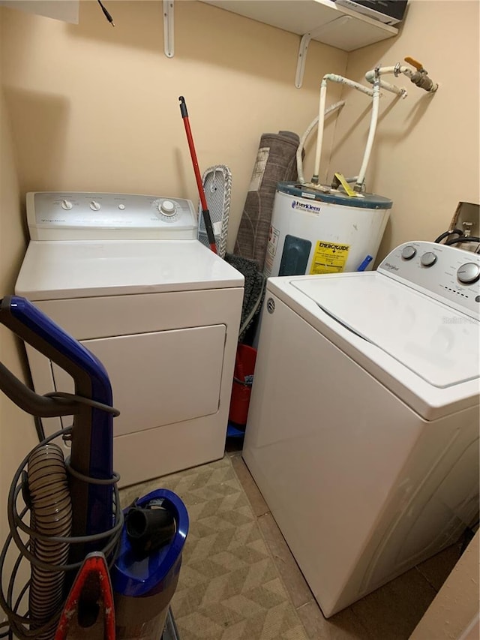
Going straight from the black vacuum nozzle near (x=149, y=528) to the water heater pipe near (x=370, y=135) covers 1.51 m.
From where the picture was taken, the black vacuum nozzle near (x=149, y=528) is about 0.80 m away.
The segment joining point (x=100, y=425) and point (x=70, y=164) has a length of 1.20 m.
The 3D distance between point (x=66, y=209) and point (x=320, y=228) comes to 0.93 m.
The range from the camera to the water heater pipe near (x=370, y=135) is 1.54 m.
By my estimate, point (x=100, y=425) is 0.70 m from the camera.
Looking through the camera, point (x=70, y=164) is about 1.52 m away.
From the lens, point (x=66, y=209) is about 1.46 m away.
